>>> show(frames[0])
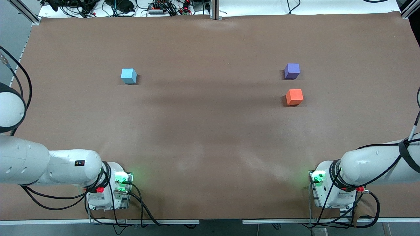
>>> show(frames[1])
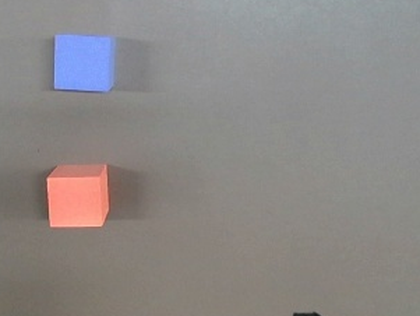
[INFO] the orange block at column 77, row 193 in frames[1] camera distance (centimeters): 61.8
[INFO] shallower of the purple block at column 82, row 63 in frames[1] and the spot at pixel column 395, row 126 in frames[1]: purple block at column 82, row 63 in frames[1]
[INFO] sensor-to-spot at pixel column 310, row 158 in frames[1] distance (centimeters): 68.1
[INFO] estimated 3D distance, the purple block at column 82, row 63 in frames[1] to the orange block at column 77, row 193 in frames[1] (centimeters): 15.0
